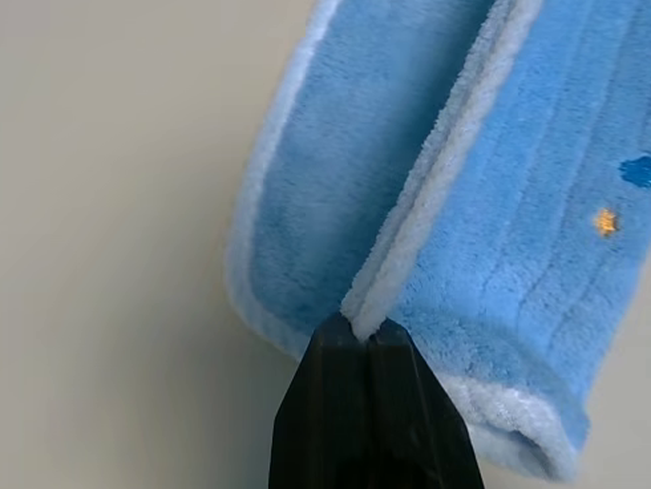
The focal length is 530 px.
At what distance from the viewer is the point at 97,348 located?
173mm

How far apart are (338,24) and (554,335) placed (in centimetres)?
11.6

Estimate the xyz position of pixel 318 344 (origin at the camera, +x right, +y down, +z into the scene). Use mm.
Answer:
(-1, 19, 99)

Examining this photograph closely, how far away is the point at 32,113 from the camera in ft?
0.623

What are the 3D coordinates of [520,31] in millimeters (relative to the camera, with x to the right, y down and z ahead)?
(45, -49, 125)

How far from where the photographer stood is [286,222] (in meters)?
0.147

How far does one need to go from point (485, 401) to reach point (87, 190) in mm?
148

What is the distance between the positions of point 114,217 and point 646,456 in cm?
18.5

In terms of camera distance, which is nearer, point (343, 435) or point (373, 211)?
point (343, 435)

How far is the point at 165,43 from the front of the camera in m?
0.189

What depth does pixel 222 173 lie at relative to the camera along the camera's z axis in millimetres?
179

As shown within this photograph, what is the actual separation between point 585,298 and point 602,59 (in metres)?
0.067

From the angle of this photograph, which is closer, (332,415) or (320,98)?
(332,415)

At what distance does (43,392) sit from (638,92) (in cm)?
20.6

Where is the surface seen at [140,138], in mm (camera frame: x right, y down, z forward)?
(-65, -37, 184)

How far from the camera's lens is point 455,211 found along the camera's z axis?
13.9cm

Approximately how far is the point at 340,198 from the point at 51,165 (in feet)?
0.365

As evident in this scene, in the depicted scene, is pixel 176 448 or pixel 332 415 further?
pixel 176 448

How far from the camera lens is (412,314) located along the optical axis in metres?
0.129

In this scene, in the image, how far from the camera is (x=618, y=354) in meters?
0.158

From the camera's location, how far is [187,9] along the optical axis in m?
0.191
